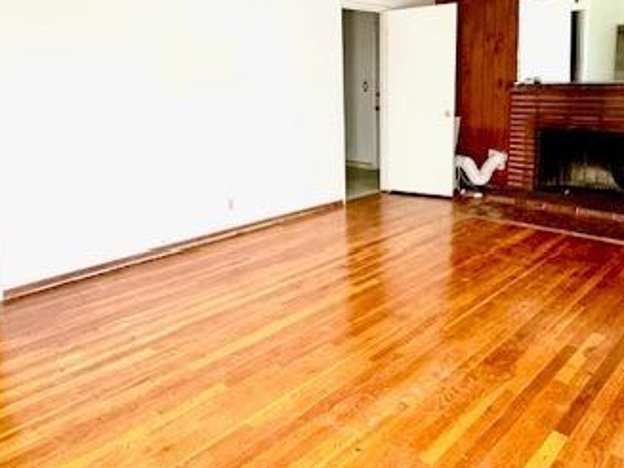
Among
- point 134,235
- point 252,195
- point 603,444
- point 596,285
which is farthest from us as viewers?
point 252,195

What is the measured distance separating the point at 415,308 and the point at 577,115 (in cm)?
318

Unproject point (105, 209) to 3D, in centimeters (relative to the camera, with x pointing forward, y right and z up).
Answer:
(336, -141, 19)

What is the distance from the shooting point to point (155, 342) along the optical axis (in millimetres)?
2516

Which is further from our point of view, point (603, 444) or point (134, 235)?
point (134, 235)

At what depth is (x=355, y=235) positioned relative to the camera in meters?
4.05

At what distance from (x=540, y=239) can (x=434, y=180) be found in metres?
1.60

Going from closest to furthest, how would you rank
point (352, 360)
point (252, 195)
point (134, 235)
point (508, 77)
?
1. point (352, 360)
2. point (134, 235)
3. point (252, 195)
4. point (508, 77)

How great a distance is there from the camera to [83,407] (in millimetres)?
2057

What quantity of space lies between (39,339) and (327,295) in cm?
154

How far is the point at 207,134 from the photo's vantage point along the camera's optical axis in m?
3.80

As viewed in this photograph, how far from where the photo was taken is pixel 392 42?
502 cm

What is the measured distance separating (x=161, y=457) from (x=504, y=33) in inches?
198

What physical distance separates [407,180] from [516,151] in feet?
3.93

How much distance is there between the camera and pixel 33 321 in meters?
2.78

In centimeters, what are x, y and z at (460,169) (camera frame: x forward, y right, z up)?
(543, 167, 76)

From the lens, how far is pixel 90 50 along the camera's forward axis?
304cm

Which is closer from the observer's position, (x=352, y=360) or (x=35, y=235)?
(x=352, y=360)

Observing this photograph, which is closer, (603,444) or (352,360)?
(603,444)

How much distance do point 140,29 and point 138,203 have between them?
1.21 metres

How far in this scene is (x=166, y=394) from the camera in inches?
83.2

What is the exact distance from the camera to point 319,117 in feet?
15.2

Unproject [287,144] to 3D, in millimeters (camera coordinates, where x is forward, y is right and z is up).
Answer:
(4409, -227, 849)
